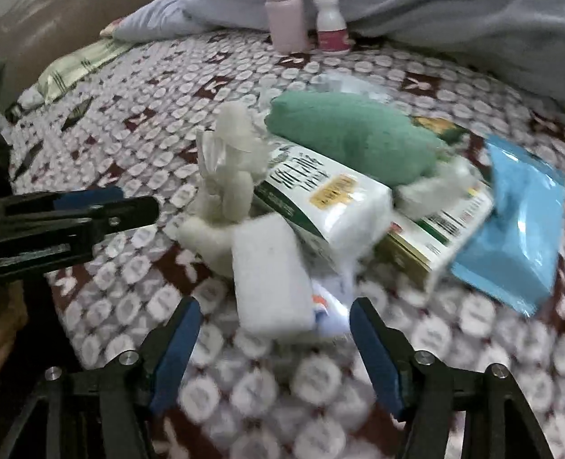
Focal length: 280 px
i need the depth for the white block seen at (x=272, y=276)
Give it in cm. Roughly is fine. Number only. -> 12
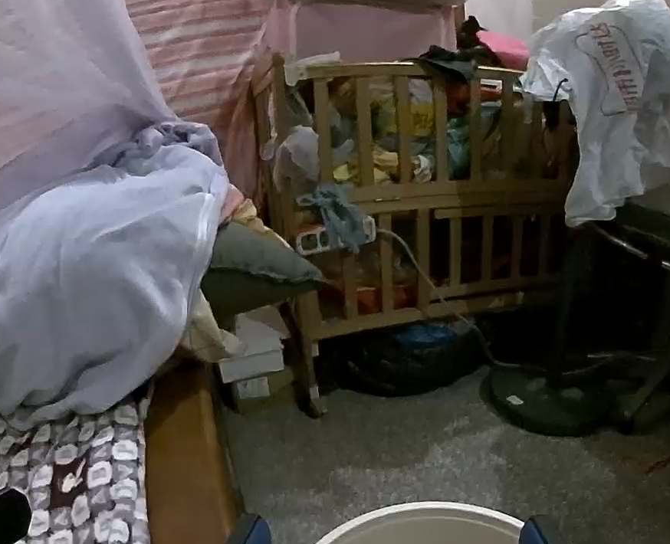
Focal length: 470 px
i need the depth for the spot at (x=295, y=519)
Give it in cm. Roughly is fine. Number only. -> 82
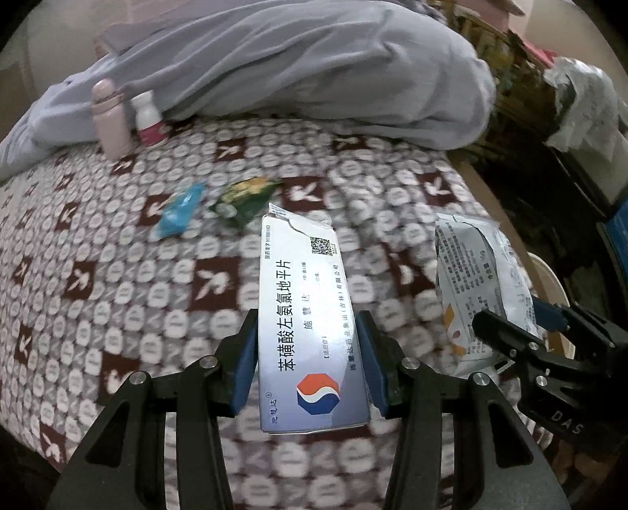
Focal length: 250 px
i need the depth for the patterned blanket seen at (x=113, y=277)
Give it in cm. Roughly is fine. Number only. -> 21
